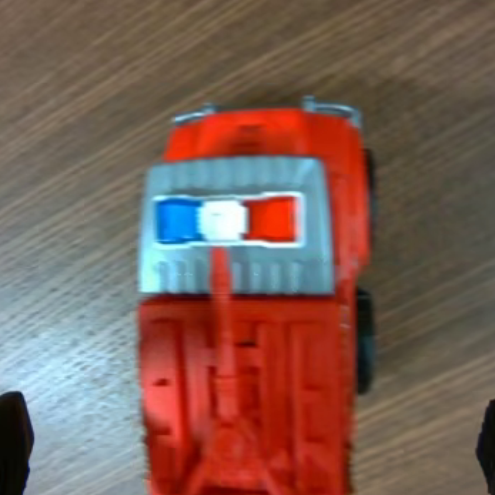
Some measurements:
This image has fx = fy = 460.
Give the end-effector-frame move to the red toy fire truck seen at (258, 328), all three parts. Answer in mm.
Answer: Left 1 millimeter, up 17 millimeters, forward 7 millimeters
